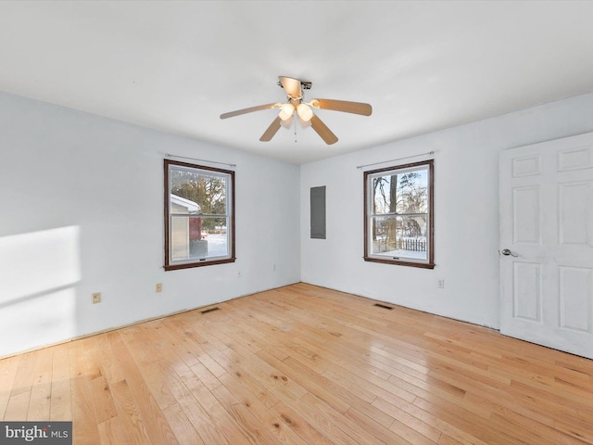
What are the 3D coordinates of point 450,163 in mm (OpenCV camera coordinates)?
(2008, -766, 3283)

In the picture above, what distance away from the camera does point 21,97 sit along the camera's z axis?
96.1 inches

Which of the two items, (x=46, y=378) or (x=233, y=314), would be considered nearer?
(x=46, y=378)

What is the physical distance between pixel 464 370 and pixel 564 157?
7.40 feet

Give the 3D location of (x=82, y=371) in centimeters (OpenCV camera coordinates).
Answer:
(-181, 126, 213)

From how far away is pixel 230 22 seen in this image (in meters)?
1.53

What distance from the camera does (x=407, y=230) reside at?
3.80m

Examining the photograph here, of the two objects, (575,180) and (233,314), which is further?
(233,314)

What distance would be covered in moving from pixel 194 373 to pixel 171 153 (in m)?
2.69

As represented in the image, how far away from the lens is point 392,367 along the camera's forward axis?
218 centimetres

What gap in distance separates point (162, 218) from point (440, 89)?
3462 millimetres

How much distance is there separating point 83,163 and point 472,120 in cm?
450

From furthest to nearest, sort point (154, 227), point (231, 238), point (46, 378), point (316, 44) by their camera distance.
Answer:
1. point (231, 238)
2. point (154, 227)
3. point (46, 378)
4. point (316, 44)

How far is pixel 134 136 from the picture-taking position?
3115mm

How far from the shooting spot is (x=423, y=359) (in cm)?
231

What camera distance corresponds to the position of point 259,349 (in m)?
2.48

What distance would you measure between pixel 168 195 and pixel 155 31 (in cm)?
214

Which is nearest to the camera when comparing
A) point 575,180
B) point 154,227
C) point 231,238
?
point 575,180

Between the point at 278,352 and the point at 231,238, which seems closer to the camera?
the point at 278,352

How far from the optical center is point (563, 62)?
6.34ft

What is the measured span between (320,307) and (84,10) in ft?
12.1

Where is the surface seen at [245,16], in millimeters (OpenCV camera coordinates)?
(-302, -1210, 1480)

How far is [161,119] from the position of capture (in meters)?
2.93
